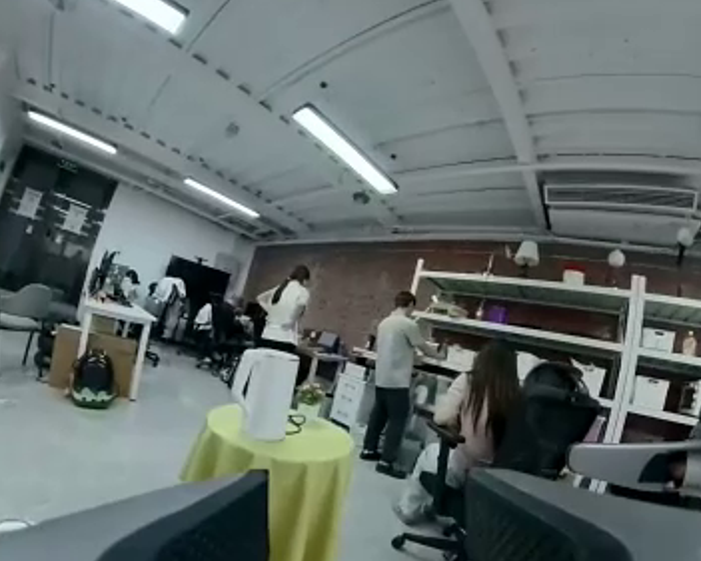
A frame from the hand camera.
Q: am i right that the surface at x=580, y=280 is further from camera than the table near x=308, y=476
True or false?
A: true
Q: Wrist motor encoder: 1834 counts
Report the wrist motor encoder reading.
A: 1834 counts
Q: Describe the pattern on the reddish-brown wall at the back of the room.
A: The wall has a brick pattern.
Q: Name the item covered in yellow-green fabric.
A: It is a round table draped with a tablecloth.
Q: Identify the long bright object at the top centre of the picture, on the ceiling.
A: It is a rectangular ceiling light that is switched on.
